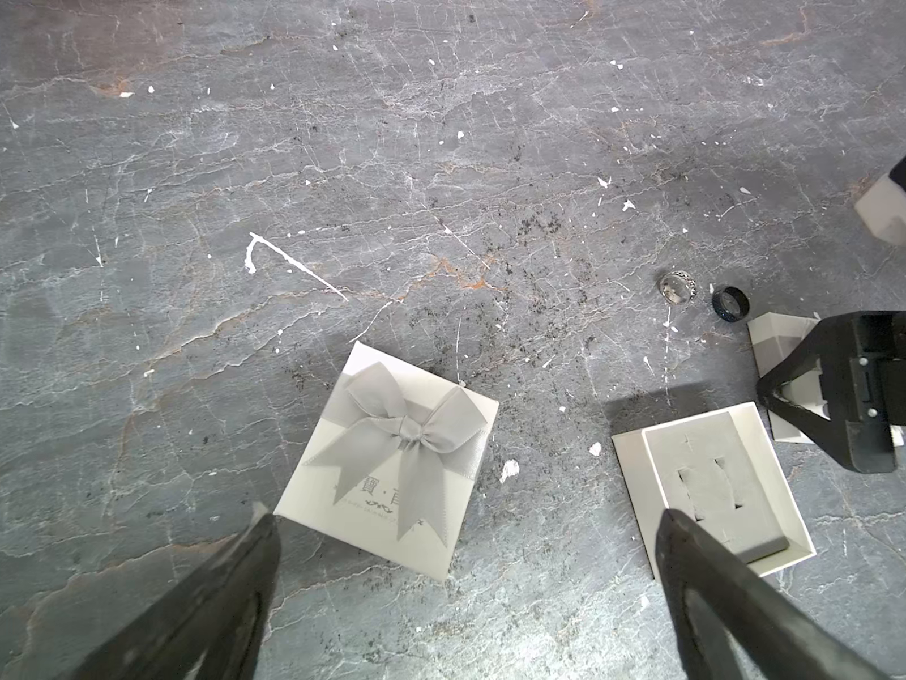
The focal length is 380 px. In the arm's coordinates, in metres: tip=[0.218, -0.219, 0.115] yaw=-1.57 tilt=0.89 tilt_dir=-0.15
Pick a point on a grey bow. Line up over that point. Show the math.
Grey bow: at (434, 437)
Going straight down, the gripper lands at: (439, 524)
Error right in the picture ≈ -0.003 m
Error up in the picture ≈ 0.032 m
Picture right, in the arm's axes = (cos(yaw), sin(yaw)) = (cos(-1.57), sin(-1.57)) = (0.001, -1.000)
Picture up, in the arm's axes = (-sin(yaw), cos(yaw)) = (1.000, 0.001)
Move = error right × picture right + error up × picture up = -0.003 × (0.001, -1.000) + 0.032 × (1.000, 0.001) = (0.032, 0.003) m
Goal = tip + move = (0.218, -0.219) + (0.032, 0.003) = (0.250, -0.216) m
Length of the move = √(0.032² + 0.003²) = 0.032 m
Already lined up (within 0.02 m)? 0.032 ≥ 0.02, so no
